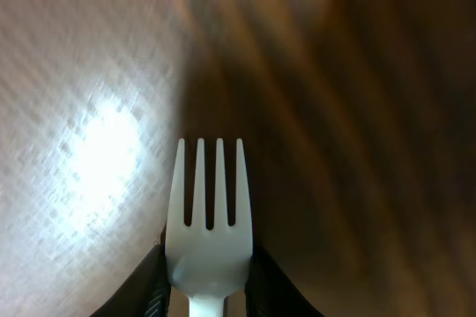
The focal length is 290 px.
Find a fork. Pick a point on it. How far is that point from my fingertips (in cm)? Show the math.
Where the fingertips would meet: pixel (198, 260), depth ≈ 9.5 cm
Fork: pixel (208, 254), depth ≈ 8.0 cm
Ahead = object depth − fingertip depth = 8.0 − 9.5 = -1.5 cm
Right of the fingertips ≈ 0.3 cm
Down from the fingertips ≈ -0.7 cm
Total distance = √(ahead² + right² + down²) = √((-1.5)² + 0.3² + (-0.7)²) = 1.7 cm
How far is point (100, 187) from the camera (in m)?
0.089
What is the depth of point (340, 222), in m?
0.089
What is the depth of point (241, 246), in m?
0.080
